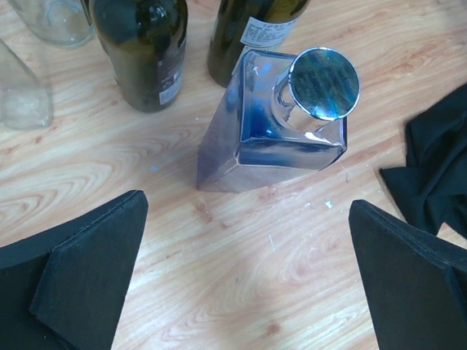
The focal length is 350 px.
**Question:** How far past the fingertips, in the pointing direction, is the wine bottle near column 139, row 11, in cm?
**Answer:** 15.3

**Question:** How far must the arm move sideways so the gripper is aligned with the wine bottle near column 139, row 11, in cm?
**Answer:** 7.8 left

